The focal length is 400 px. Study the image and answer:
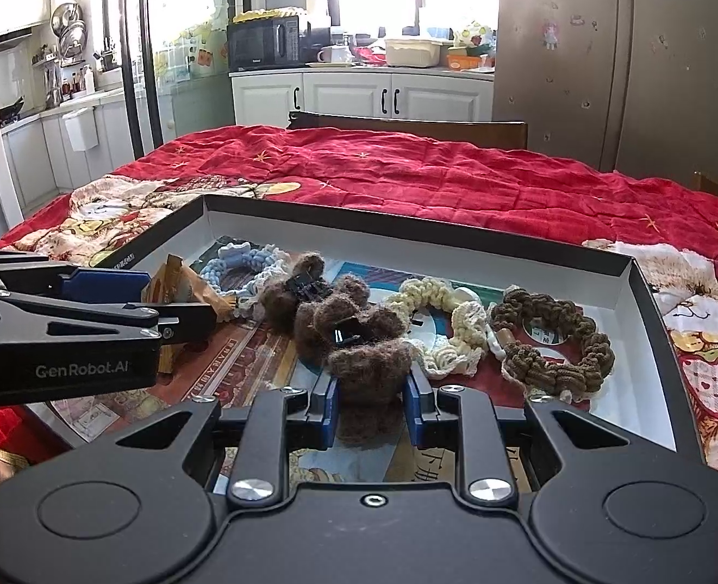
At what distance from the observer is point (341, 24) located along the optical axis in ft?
6.294

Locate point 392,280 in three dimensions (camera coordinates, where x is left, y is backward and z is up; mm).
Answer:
(-21, -252, 7)

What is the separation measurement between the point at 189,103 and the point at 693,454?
227.3 centimetres

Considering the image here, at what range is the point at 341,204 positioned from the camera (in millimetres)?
376

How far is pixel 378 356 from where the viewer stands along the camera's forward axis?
0.129 m

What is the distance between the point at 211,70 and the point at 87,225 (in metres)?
1.980

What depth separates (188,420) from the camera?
7.6 centimetres

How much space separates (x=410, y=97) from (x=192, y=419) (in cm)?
177.2

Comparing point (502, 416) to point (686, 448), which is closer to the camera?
point (502, 416)

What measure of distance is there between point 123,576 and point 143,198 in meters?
0.463

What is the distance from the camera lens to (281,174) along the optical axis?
0.453 m

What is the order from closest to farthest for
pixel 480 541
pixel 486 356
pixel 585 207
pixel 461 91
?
1. pixel 480 541
2. pixel 486 356
3. pixel 585 207
4. pixel 461 91

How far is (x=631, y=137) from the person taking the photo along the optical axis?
102.4 centimetres

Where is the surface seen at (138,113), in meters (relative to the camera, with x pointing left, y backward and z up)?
(1.055, -1.578, 0.825)

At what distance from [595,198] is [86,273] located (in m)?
0.466

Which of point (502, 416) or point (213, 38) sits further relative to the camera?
point (213, 38)

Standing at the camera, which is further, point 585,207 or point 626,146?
point 626,146

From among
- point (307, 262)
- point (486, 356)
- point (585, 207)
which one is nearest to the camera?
point (486, 356)

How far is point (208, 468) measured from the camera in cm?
7.5

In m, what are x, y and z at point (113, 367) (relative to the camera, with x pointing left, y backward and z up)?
(0.081, -0.114, -0.026)

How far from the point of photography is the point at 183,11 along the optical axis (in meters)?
1.558

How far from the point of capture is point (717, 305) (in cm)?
22.3

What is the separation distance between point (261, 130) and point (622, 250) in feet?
1.733
